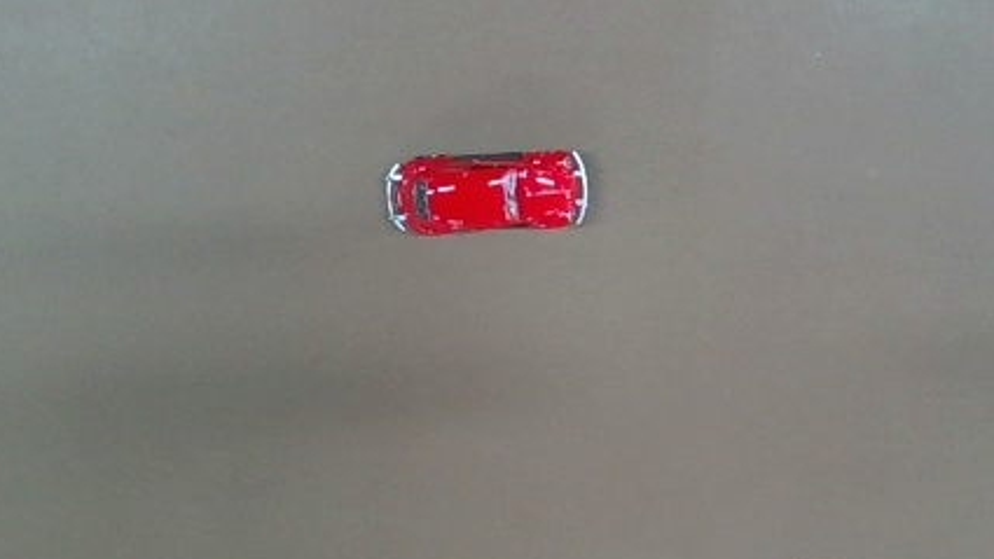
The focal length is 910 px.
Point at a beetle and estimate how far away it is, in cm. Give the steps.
Position in the image: (487, 195)
Endpoints: (386, 197), (587, 188)
Size in pixels = √((587 − 386)² + (197 − 188)²) = 201 px
Real size ≈ 11.5 cm
Depth = focal length × real size / size in pixels = 910 × 11.5 / 201 = 52.1 cm
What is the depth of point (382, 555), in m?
0.590
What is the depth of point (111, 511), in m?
0.574
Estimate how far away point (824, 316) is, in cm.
55.9
